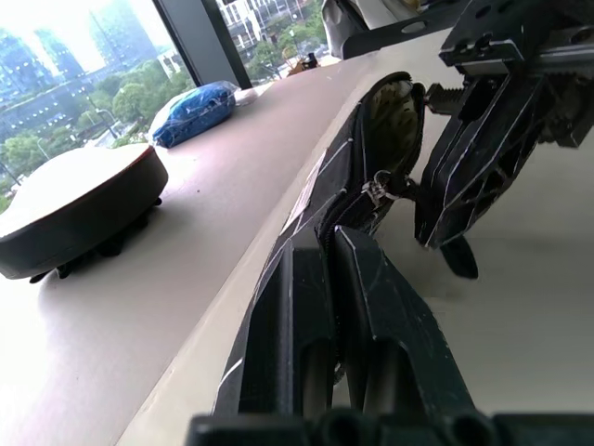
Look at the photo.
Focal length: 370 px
is point x=372, y=287 more distant from the lens than point x=194, y=97
True or false?
false

I want the one farther from the camera, point x=53, y=360 or point x=190, y=339.
point x=53, y=360

From this vantage point, how far off is point x=138, y=360 in millimetres? Number only.
235

camera to point x=222, y=314 distance pls
(in millimetres) Number only.
242

Determine the distance from point x=372, y=287 to point x=190, y=339. (in millimetres) Number only.
194

